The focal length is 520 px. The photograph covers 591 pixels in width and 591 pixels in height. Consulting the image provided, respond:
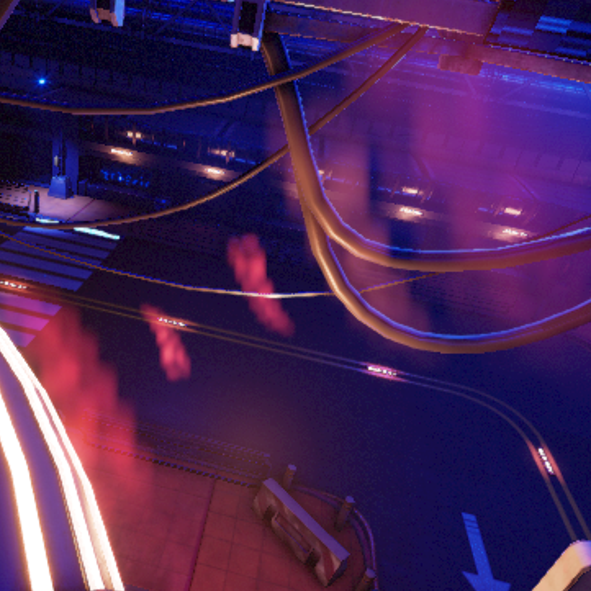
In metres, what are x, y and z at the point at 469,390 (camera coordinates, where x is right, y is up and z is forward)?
(6.14, -3.53, 20.42)

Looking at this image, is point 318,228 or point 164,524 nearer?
point 318,228

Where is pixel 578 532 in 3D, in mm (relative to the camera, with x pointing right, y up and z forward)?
(7511, -6499, 15511)

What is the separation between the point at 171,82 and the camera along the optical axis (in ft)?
83.3

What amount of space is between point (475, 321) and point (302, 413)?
12.0m

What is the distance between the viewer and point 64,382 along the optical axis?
50.0 ft

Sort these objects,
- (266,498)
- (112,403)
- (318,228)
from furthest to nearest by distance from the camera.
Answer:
(112,403)
(266,498)
(318,228)

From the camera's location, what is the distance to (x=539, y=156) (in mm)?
26587

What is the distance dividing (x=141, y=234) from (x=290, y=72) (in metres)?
22.1

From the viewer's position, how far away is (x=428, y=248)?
29.4 m

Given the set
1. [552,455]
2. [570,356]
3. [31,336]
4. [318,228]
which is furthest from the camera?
[570,356]

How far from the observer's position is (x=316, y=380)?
18.6 meters

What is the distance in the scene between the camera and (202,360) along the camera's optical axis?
17940mm

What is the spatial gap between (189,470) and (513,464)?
10.2m

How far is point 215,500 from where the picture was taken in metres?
12.8

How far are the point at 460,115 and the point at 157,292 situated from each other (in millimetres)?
16583

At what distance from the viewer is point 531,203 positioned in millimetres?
27769

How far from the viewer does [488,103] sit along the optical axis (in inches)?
1054

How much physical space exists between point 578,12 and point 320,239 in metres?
2.68

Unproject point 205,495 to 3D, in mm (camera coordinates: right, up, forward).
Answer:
(-2310, -5065, 12845)

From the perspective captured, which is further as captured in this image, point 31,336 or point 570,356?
point 570,356

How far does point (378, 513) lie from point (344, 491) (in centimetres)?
100

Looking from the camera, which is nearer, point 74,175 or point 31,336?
point 31,336
